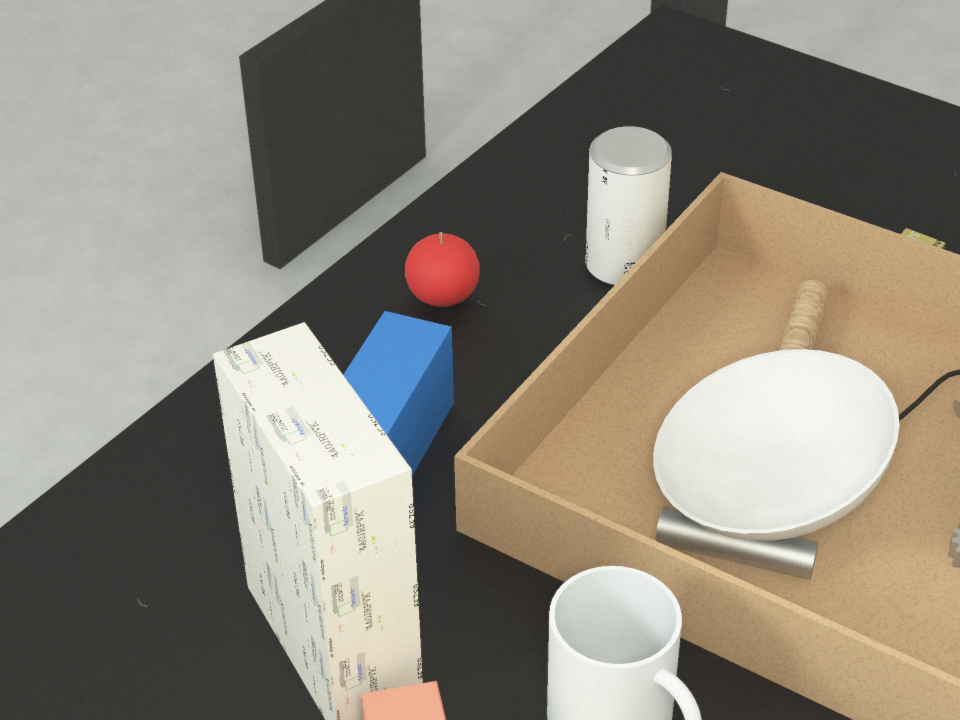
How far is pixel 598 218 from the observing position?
4.661 feet

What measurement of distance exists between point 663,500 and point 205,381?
14.83 inches

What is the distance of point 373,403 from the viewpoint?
1.240m

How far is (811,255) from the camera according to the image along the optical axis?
1.442 metres

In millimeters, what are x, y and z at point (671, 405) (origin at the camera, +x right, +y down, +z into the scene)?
(148, 35, 1345)

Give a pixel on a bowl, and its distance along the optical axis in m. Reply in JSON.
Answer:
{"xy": [777, 444], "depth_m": 1.255}

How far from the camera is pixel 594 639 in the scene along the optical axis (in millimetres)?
1136

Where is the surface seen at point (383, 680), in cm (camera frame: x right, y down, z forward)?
(-6.1, 20.3, 110.1)

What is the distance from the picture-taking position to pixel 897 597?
1198 millimetres

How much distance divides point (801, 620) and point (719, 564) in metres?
0.131

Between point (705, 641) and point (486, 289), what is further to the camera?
point (486, 289)

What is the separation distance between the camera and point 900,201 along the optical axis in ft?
5.067

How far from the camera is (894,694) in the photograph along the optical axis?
3.570 ft

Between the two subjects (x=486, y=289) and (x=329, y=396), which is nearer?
(x=329, y=396)

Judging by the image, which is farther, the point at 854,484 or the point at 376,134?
the point at 376,134

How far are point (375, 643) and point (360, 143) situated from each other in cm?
200.6

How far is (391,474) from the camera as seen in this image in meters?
0.990

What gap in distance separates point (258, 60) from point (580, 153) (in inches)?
46.96
